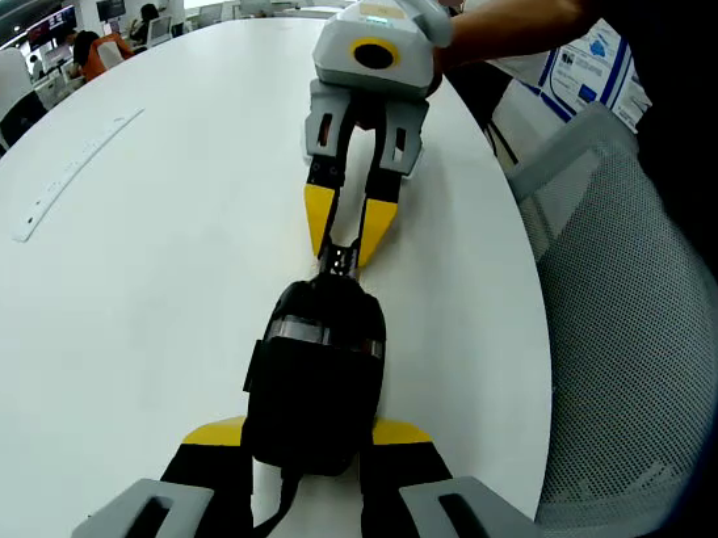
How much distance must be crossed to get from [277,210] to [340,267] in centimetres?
8.2

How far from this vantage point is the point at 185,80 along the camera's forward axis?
1.263 feet

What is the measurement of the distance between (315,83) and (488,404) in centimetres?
27.0

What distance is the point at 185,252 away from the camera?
0.188 m

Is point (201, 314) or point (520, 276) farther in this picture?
point (520, 276)

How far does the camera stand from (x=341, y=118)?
0.179m

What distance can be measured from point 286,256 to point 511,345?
0.195m

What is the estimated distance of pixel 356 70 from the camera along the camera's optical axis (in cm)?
14.6

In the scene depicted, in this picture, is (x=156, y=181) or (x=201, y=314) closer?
(x=201, y=314)

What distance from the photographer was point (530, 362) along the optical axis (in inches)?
7.69

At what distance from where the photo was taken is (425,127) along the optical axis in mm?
363

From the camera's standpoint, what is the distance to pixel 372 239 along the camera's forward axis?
18.8 cm

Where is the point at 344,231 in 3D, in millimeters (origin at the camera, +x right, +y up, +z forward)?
(-12, 31, 226)

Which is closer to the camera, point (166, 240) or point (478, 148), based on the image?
point (166, 240)

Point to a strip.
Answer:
(75, 171)

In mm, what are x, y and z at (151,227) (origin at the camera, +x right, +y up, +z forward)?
(-180, 39, 193)

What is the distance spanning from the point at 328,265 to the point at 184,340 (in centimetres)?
11.2

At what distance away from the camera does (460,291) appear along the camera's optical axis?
21.7 centimetres
